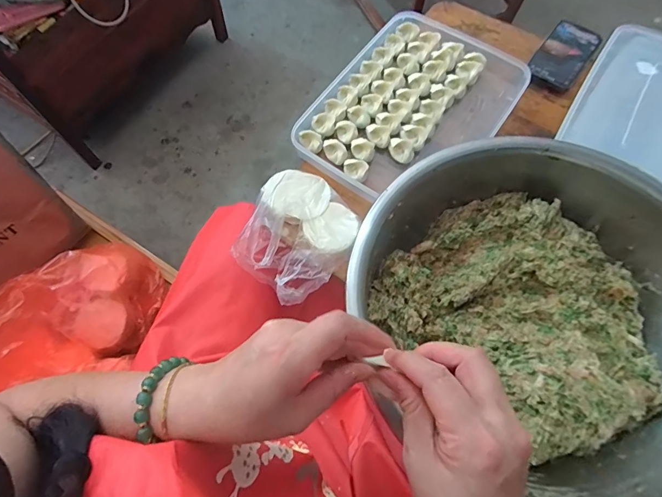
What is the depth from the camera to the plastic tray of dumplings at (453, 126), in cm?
63.4
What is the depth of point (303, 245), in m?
0.523
